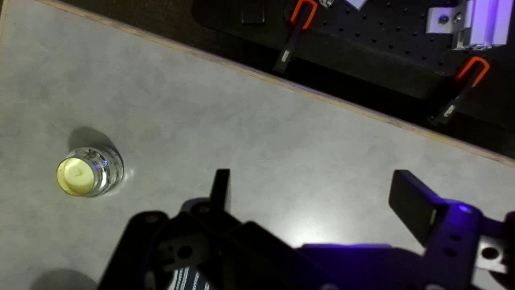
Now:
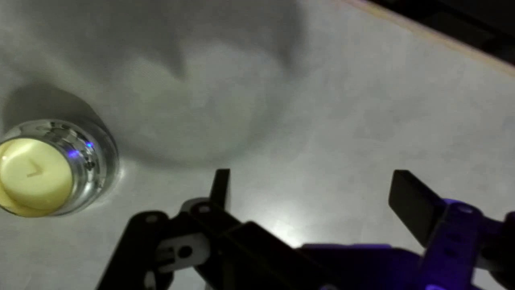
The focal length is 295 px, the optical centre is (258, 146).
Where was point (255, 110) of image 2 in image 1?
[198, 141]
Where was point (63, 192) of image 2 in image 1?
[90, 185]
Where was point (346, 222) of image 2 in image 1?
[259, 212]
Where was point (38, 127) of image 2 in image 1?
[83, 151]
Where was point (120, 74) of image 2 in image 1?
[124, 121]
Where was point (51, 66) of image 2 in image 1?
[90, 118]
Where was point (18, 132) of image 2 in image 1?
[74, 153]
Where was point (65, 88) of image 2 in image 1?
[97, 129]
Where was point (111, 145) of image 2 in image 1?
[119, 160]
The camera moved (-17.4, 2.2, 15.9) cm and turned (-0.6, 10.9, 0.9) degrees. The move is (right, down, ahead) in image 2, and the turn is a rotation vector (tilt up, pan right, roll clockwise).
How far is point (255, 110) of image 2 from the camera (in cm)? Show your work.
Match in image 1: (198, 141)
Lens distortion: small
With the camera's turn undone = (198, 141) rotated by (0.6, -10.9, -0.9) degrees = (136, 139)
Disparity in x = 136 - 255 = -119 px
Pixels from centre = 136 - 258 = -122 px
Depth = (focal length · move right - pixels from centre · move ahead) / disparity = (295 · (-17.4) - (-122) · 15.9) / (-119) = (-5133 - (-1939.8)) / (-119) = -3193.2 / (-119) = 26.8 cm
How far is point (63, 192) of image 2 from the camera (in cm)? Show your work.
Match in image 1: (90, 185)
Lens distortion: small
With the camera's turn undone = (90, 185) rotated by (0.6, -10.9, -0.9) degrees = (7, 191)
Disparity in x = 7 - 63 = -56 px
Pixels from centre = 7 - 258 = -251 px
Depth = (focal length · move right - pixels from centre · move ahead) / disparity = (295 · (-17.4) - (-251) · 15.9) / (-56) = (-5133 - (-3990.9)) / (-56) = -1142.1 / (-56) = 20.4 cm
